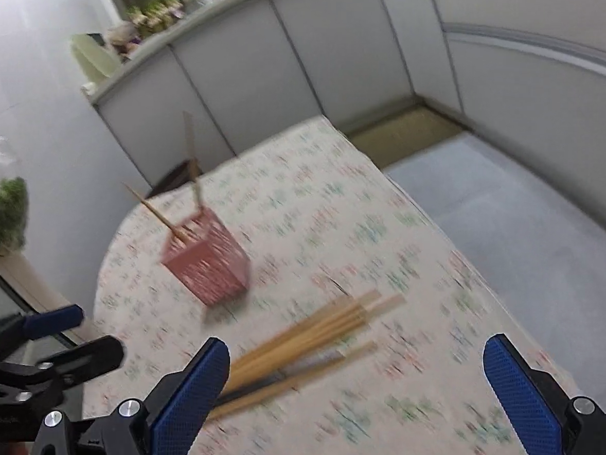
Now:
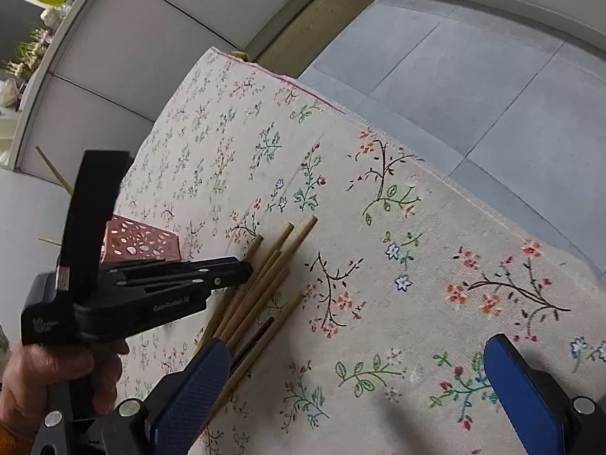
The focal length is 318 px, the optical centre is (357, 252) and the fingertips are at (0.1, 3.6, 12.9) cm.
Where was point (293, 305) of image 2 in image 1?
[362, 348]
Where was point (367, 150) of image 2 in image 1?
[454, 266]
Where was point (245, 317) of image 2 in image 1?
[307, 344]
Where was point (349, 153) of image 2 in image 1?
[441, 263]
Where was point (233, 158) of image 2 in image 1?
[334, 225]
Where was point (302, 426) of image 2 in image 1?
[338, 439]
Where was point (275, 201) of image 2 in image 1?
[369, 272]
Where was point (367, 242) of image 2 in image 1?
[439, 325]
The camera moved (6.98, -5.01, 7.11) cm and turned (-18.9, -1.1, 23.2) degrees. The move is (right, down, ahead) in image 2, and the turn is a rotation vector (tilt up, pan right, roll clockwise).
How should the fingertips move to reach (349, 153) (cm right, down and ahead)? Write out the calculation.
Match in image 1: (441, 263)
Lens distortion: small
Without the rotation = (441, 263) rotated by (18.9, 1.1, -23.2) degrees = (428, 119)
Parallax in x = 428 − 349 = 79 px
Pixels from centre = 428 − 357 = 71 px
Depth = (focal length × move right − pixels from centre × move ahead) / parallax = (318 × 6.98 − 71 × 7.11) / 79 = (2219.64 − 504.81) / 79 = 1714.83 / 79 = 21.7 cm
Right of the camera ≈ -0.6 cm
Down from the camera ≈ -7.1 cm
From the fingertips = (right, down, depth) − fingertips = (-0.6, -7.1, 21.7) − (0.1, 3.6, 12.9) = (-0.7, -10.7, 8.8) cm
Between the fingers? no
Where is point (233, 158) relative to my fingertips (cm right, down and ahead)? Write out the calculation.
Match in image 1: (334, 225)
Lens distortion: too large to triangulate
Depth by eye ≈ 30.5 cm
Right of the camera ≈ -13.0 cm
Down from the camera ≈ -9.8 cm
From the fingertips = (right, down, depth) − fingertips = (-13.0, -9.8, 30.5) − (0.1, 3.6, 12.9) = (-13.1, -13.4, 17.6) cm
Between the fingers? no
